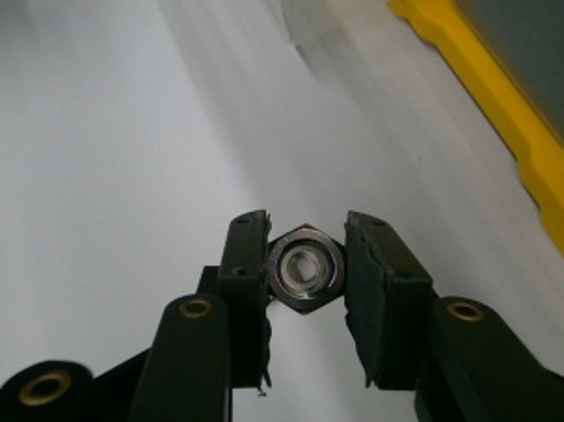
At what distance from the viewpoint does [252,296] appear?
0.248ft

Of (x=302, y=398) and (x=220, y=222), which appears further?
(x=220, y=222)

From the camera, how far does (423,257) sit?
0.646 ft

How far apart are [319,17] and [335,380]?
0.20 meters

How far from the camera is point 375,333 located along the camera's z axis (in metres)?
0.08

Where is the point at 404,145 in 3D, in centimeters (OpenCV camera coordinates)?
(6.5, -3.4, 21.6)

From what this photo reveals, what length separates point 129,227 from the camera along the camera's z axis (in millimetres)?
220

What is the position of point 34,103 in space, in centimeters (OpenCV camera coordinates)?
(-16.2, -7.1, 25.6)

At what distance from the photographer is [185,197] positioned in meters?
0.22

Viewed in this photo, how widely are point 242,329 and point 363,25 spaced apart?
0.22 meters

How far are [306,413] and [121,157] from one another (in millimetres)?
171

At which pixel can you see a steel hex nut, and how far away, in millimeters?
(302,268), 95 millimeters

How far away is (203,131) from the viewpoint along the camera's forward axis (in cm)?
23.3

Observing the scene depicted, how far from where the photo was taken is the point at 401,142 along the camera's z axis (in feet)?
0.71

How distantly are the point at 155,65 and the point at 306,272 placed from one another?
0.21 metres

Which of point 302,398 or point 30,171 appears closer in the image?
point 302,398

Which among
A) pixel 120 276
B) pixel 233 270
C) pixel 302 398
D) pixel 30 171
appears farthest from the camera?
pixel 30 171

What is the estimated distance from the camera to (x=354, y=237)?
9.5 cm
